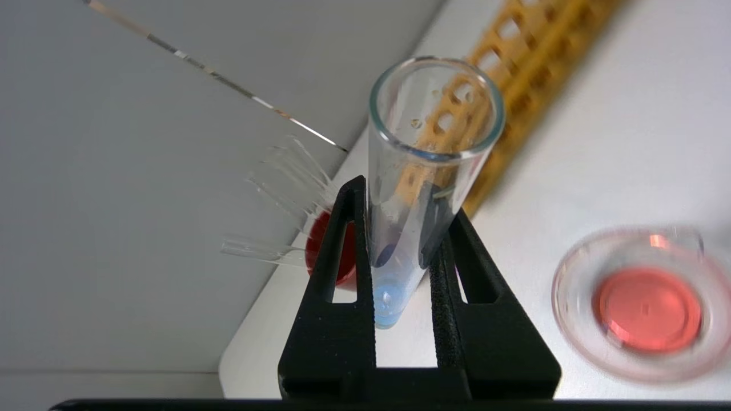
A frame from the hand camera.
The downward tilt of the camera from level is 43 degrees.
